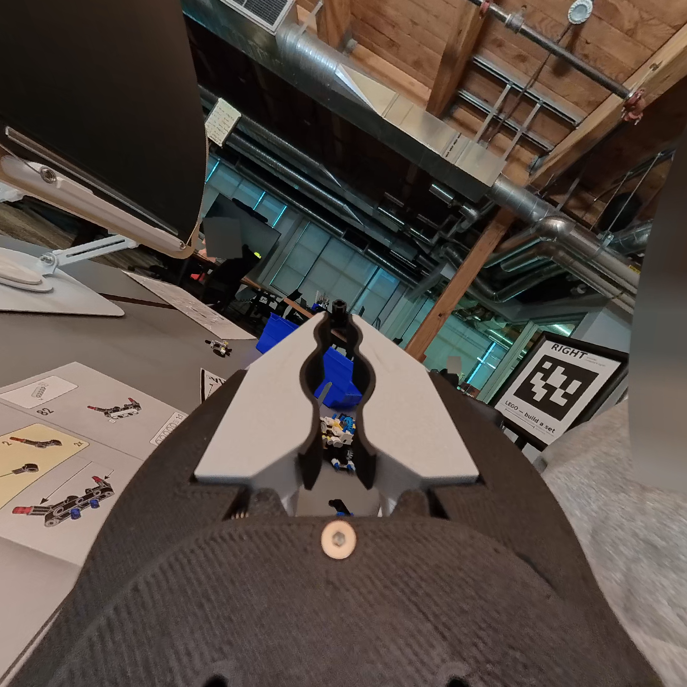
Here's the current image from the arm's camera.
| measured depth of the blue bin at [334, 379] | 66.1 cm |
| measured depth of the small black pin at [339, 309] | 13.8 cm |
| measured depth of the monitor stand at [55, 293] | 37.1 cm |
| measured depth of the framed marker sign at [554, 386] | 78.8 cm |
| measured depth of point [410, 113] | 252.0 cm |
| measured depth of the open instruction booklet at [74, 438] | 19.8 cm |
